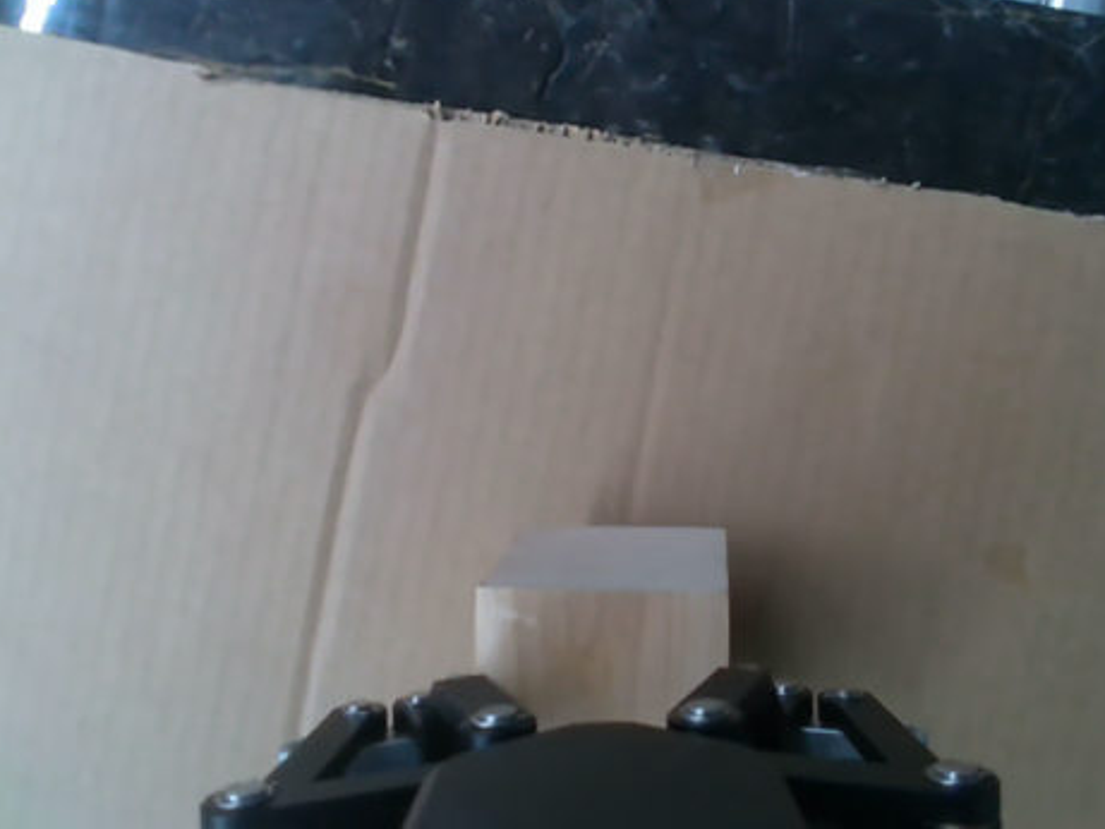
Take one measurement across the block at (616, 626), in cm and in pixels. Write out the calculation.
Real span ≈ 4.4 cm
Edge pixels: (475, 626), (727, 626)
Apparent span = 727 - 475 = 252 px
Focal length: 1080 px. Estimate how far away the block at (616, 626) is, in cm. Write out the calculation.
Depth = focal length * real span / apparent span = 1080 * 4.4 / 252 = 18.9 cm
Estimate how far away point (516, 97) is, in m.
0.330
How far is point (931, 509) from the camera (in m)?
0.319
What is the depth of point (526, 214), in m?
0.326
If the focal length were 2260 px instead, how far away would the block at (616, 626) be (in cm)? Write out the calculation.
Depth = focal length * real span / apparent span = 2260 * 4.4 / 252 = 39.5 cm
